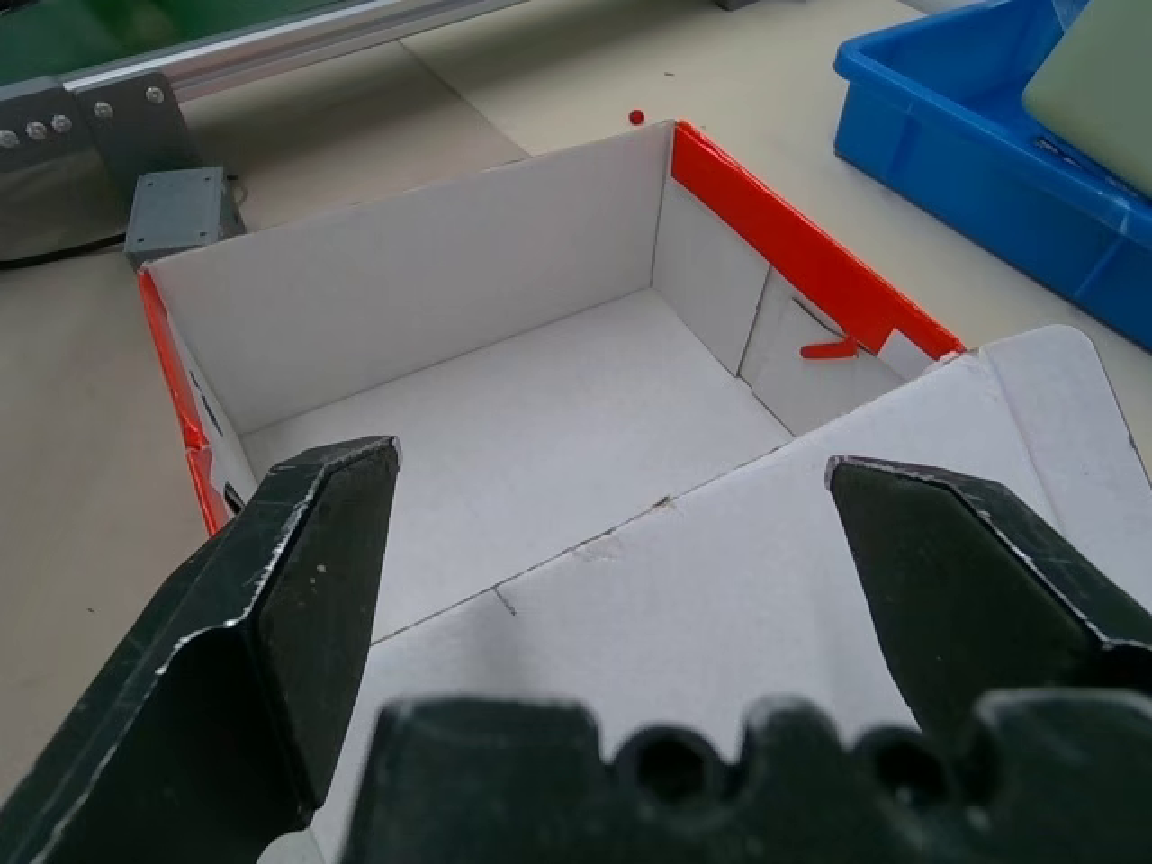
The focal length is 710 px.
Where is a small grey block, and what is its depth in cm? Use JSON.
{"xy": [182, 206], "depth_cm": 31.0}
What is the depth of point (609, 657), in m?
0.14
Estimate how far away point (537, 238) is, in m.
0.28
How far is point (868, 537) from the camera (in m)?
0.09
